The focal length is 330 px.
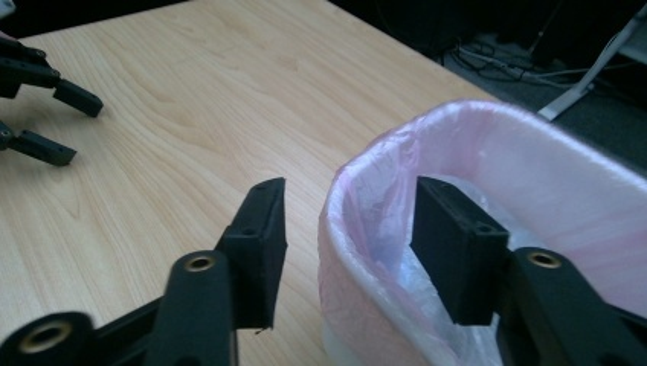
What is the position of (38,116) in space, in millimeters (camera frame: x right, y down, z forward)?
(-295, -70, 342)

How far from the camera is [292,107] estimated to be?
388 mm

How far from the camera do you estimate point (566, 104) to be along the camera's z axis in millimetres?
1548

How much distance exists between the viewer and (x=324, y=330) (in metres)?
0.24

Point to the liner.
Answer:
(490,174)

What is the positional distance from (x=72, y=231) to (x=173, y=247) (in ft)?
0.28

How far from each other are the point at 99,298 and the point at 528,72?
6.769 feet

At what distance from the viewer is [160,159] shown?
0.32 meters

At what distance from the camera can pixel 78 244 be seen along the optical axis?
260 millimetres

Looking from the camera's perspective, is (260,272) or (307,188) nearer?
(260,272)

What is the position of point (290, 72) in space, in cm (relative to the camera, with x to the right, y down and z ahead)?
(-4.1, -14.6, 43.3)

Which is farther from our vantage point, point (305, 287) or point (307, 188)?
point (307, 188)

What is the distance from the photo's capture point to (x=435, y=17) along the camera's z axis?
4.860ft

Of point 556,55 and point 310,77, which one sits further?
point 556,55

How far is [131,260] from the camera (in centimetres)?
25.6

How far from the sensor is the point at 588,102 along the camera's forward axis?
1.63 m

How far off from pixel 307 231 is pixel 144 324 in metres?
0.23

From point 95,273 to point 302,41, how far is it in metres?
0.39
